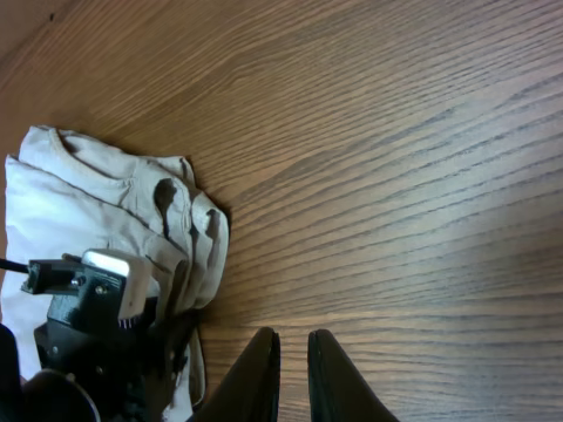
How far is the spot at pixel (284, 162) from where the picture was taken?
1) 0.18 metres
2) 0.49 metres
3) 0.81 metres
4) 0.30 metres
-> 4
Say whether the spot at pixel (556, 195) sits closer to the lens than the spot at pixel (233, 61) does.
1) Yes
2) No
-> 1
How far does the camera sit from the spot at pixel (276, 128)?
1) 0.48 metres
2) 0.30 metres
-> 2
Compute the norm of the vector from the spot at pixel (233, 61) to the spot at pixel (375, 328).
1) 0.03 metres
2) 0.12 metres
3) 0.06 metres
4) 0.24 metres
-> 4
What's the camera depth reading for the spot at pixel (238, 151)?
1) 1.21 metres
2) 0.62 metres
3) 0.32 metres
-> 3
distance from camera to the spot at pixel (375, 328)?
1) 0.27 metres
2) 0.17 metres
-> 1
